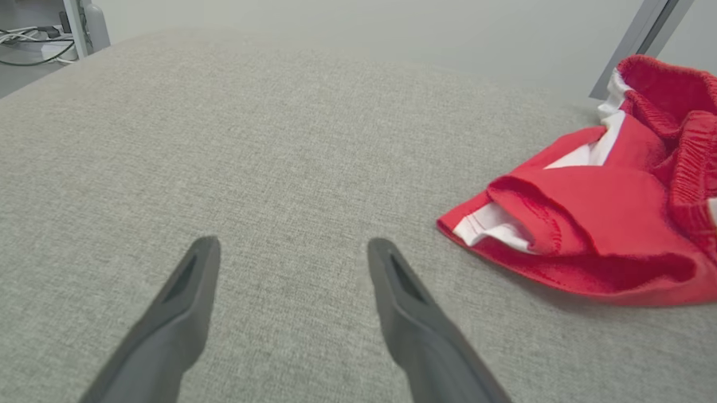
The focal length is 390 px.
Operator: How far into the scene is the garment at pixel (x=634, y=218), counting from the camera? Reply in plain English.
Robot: The camera sees the garment at pixel (x=634, y=218) at a depth of 0.206 meters.
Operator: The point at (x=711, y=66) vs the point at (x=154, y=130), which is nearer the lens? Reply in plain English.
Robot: Of the point at (x=711, y=66) and the point at (x=154, y=130), the camera is closer to the point at (x=154, y=130).
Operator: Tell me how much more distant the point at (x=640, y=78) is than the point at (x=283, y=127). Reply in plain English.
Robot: The depth gap between the point at (x=283, y=127) and the farther point at (x=640, y=78) is 0.062 meters.
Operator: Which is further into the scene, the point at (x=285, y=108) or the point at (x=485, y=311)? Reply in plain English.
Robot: Between the point at (x=485, y=311) and the point at (x=285, y=108), the one that lies farther from the camera is the point at (x=285, y=108).
